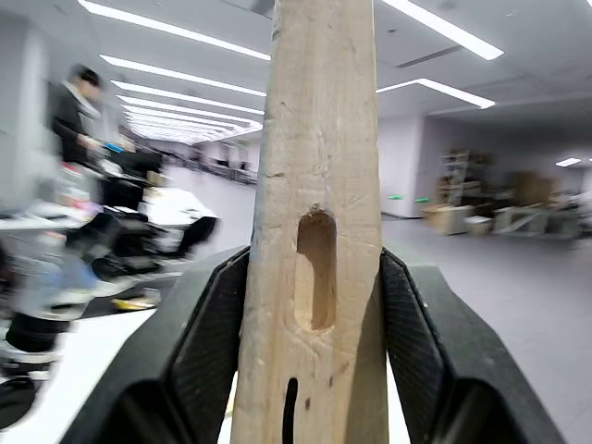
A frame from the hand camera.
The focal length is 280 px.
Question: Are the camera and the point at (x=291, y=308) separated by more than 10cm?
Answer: nope

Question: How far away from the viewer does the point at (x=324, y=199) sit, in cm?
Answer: 8.6cm

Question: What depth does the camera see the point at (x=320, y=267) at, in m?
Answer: 0.085m

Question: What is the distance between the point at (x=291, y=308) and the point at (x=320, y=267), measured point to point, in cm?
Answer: 1.6cm

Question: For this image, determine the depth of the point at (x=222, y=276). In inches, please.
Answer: 2.9in

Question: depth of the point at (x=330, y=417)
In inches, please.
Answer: 2.9in

